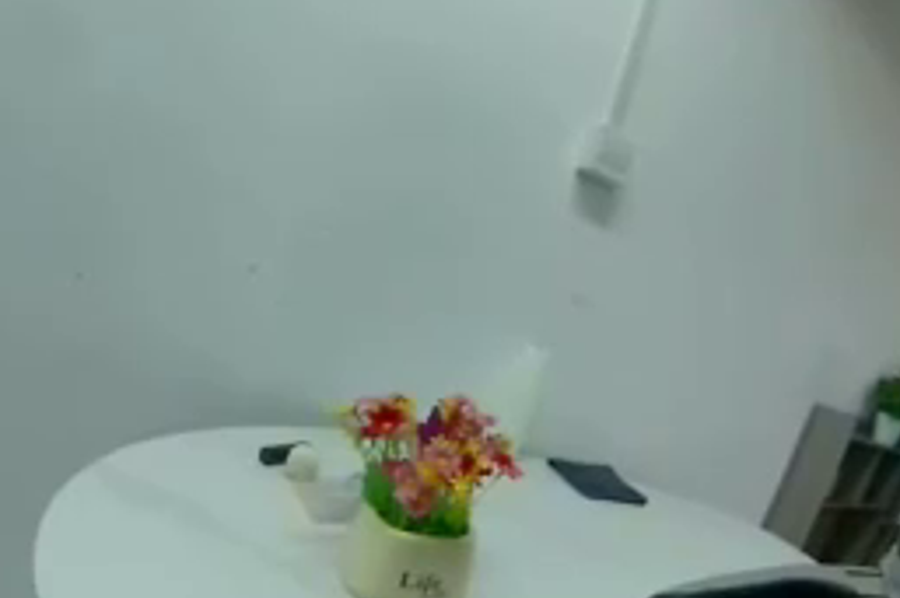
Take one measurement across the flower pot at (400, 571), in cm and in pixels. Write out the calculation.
Real span ≈ 11.6 cm
Edge pixels: (345, 548), (465, 584)
Apparent span = √((465 - 345)² + (584 - 548)²) = 125 px
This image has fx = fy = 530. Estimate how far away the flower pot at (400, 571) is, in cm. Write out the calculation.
Distance from the camera = focal length · real span / apparent span = 530 · 11.6 / 125 = 49.2 cm
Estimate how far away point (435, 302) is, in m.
0.875
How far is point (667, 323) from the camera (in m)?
1.083
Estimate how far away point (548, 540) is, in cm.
70.0
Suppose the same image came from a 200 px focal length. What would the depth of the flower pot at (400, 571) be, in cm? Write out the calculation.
Distance from the camera = focal length · real span / apparent span = 200 · 11.6 / 125 = 18.6 cm
